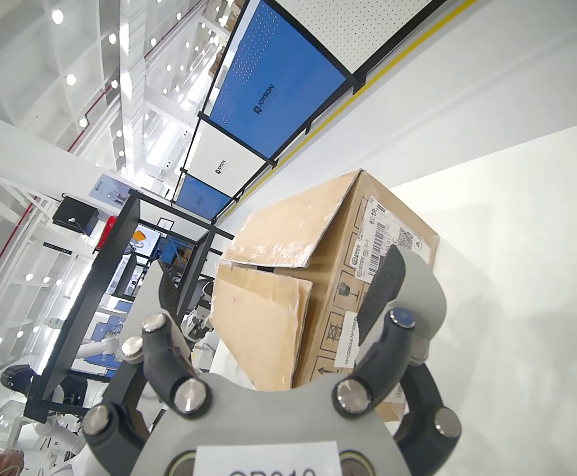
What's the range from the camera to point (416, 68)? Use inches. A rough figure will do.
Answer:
Estimated at 54 inches.
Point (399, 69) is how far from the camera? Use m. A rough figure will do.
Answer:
1.54 meters or so.
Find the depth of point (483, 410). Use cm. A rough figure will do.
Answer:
Estimated at 19 centimeters.
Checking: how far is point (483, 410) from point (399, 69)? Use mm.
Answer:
Roughly 2099 millimeters in a straight line.
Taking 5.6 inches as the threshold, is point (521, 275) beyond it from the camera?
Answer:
Yes
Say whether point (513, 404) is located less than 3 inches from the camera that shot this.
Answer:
No
